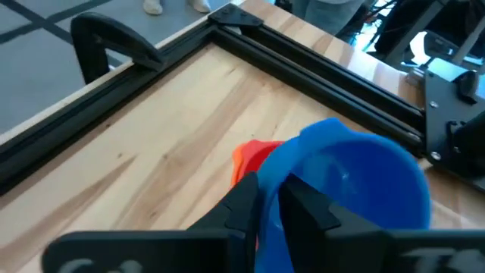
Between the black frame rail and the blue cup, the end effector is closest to the blue cup.
